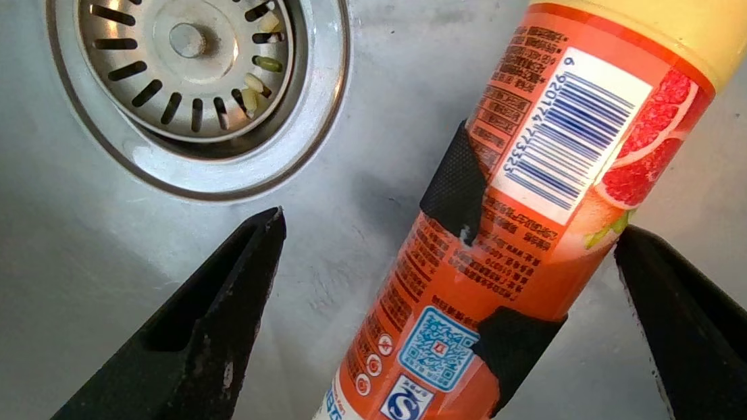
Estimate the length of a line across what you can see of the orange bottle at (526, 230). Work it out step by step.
Real size ≈ 4.9 cm
Endpoints: (437, 170), (592, 275)
Size in the image = sqrt((592 - 437)^2 + (275 - 170)^2) = 187 px
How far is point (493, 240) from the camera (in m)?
0.106
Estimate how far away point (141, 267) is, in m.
0.187
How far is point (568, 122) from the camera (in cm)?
9.8
